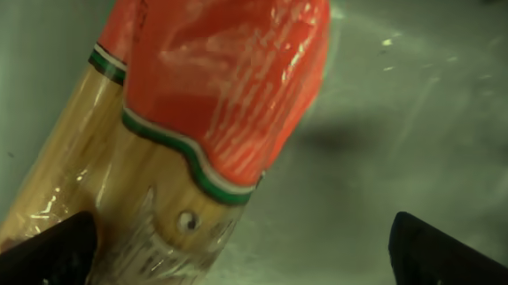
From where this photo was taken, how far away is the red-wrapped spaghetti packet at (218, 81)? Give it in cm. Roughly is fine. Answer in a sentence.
I'd say 8 cm.

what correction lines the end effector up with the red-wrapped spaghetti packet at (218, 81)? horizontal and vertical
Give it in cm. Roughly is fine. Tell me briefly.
About 0 cm left and 5 cm up.

